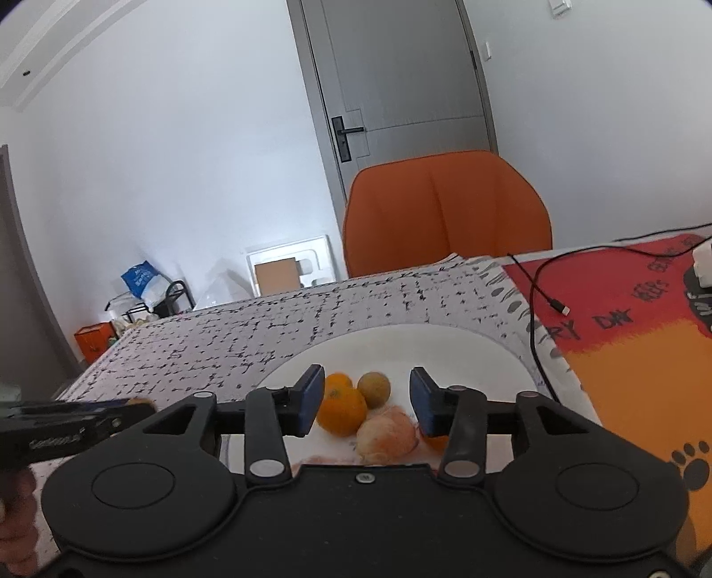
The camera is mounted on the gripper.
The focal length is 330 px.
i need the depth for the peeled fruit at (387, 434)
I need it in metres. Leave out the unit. 0.189
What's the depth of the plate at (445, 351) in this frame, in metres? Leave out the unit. 0.258
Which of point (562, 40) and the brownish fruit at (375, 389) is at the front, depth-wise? brownish fruit at (375, 389)
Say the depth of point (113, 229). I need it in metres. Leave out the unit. 1.684
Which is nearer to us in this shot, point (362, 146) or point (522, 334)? point (522, 334)
